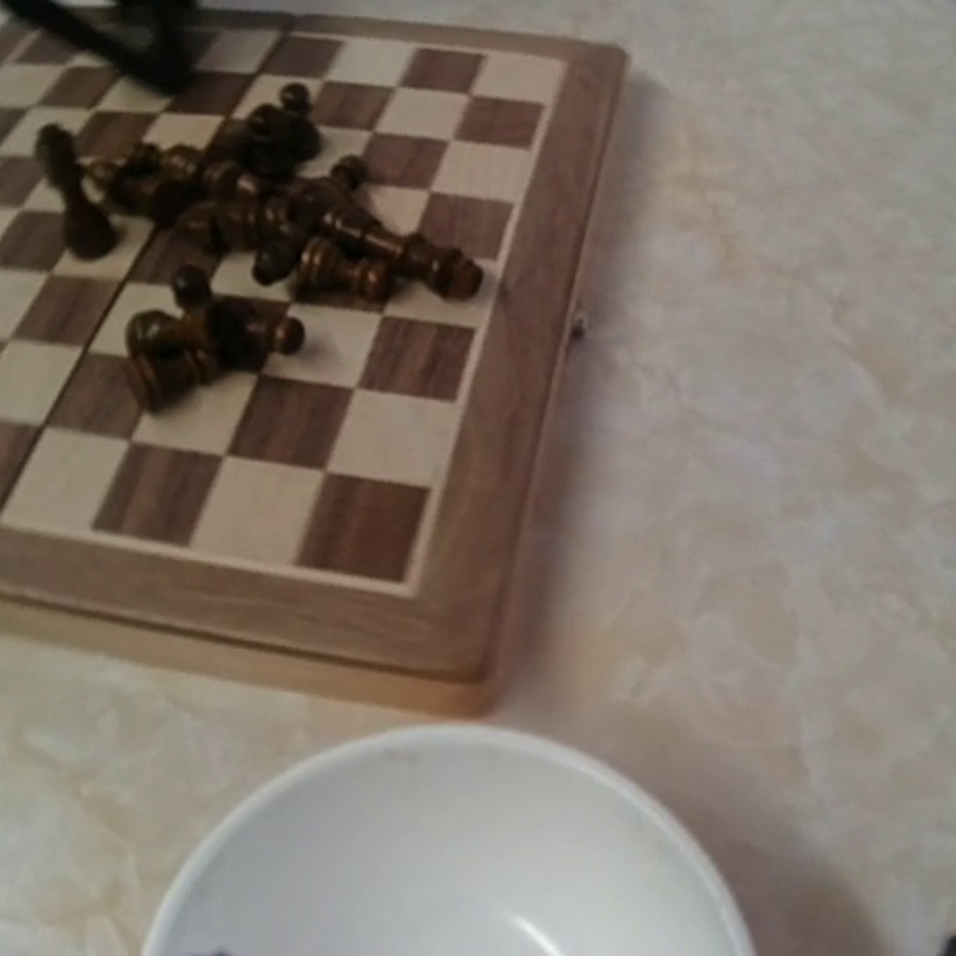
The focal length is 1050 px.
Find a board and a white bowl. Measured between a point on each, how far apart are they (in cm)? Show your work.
Board: pixel (308, 524), depth ≈ 27.4 cm
White bowl: pixel (427, 841), depth ≈ 21.6 cm
Gap across the image ≈ 7.5 cm
Depth gap = 27.4 − 21.6 = 5.8 cm
Straight-line distance = √(gap across the image² + depth gap²) = √(7.5² + 5.8²) = 9.5 cm
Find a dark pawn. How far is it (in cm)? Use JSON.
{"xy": [87, 229], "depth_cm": 32.9}
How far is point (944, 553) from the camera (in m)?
0.307
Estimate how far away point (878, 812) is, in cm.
25.8
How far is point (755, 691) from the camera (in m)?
0.278
